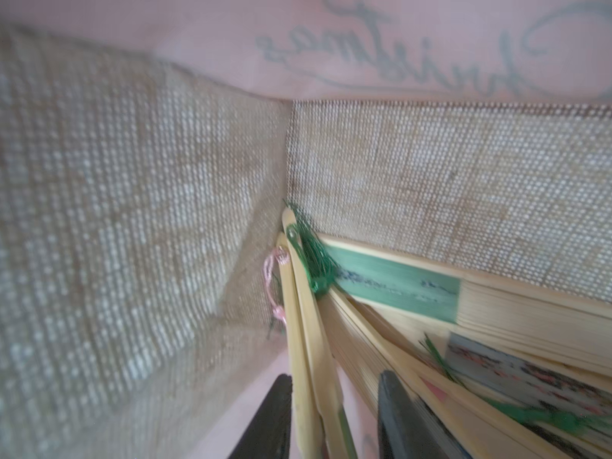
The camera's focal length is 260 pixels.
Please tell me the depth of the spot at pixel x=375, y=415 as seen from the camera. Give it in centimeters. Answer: 14.2 centimeters, roughly.
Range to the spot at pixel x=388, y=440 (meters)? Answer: About 0.078 meters.
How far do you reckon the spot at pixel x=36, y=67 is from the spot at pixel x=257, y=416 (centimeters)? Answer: Around 9.2 centimeters, point to point.
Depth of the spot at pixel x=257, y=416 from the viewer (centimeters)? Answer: Around 6.9 centimeters.
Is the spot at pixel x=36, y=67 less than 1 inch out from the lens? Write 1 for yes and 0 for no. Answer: 0
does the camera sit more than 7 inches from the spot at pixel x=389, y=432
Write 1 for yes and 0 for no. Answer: 0
